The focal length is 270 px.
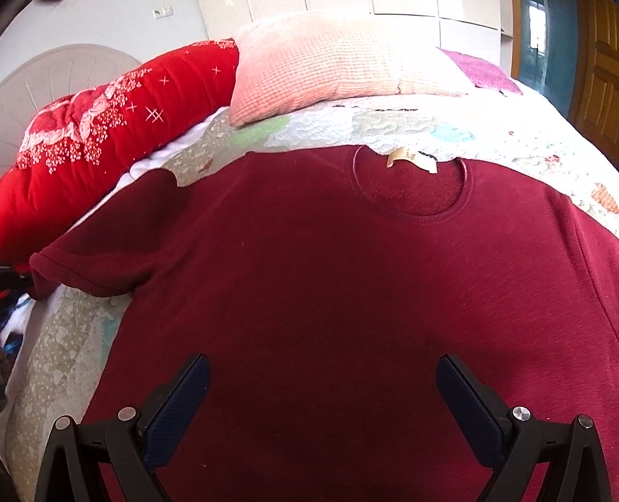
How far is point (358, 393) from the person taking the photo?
11.5 cm

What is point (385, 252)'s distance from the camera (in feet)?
0.572

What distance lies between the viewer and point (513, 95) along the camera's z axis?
1.442 ft

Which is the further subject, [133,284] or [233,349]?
[133,284]

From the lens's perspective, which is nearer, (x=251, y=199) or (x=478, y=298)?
(x=478, y=298)

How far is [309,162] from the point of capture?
266 millimetres

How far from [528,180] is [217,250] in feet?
0.997

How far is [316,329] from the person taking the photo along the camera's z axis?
145 millimetres

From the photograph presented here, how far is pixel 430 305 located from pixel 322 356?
6.8 cm

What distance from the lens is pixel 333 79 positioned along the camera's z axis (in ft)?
1.258

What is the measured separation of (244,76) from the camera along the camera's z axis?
15.18 inches

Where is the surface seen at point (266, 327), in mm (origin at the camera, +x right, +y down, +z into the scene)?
(-25, 44, 151)

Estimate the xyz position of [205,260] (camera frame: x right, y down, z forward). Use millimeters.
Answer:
(-81, 6, 200)

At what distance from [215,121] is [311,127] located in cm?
22.4

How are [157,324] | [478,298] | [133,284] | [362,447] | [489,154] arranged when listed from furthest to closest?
1. [489,154]
2. [133,284]
3. [157,324]
4. [478,298]
5. [362,447]

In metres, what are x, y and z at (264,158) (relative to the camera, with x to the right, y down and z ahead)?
(-0.050, -0.103, 0.285)

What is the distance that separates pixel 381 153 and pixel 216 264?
207 mm

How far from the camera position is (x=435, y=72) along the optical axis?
1.230ft

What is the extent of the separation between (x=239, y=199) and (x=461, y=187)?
0.202 m

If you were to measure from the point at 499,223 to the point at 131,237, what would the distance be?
31.5 cm

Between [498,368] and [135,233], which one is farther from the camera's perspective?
[135,233]

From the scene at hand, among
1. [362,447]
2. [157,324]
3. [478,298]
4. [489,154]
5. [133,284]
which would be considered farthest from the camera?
[489,154]

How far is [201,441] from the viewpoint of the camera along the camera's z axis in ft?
0.349
